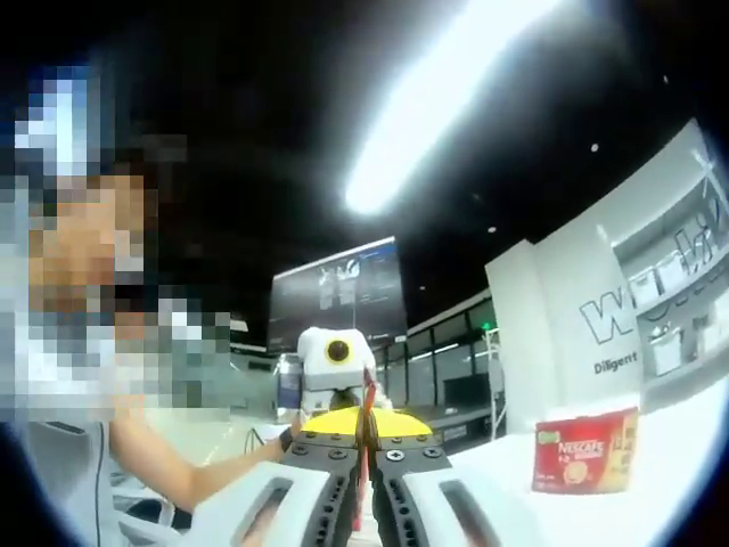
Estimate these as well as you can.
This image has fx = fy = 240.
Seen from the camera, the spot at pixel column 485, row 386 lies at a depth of 2.97 m.
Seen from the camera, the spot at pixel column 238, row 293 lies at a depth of 3.55 m.
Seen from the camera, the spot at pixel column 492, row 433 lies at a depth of 2.05 m.
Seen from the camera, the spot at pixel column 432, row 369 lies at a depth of 4.49 m.
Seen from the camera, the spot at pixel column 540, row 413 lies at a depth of 1.81 m.
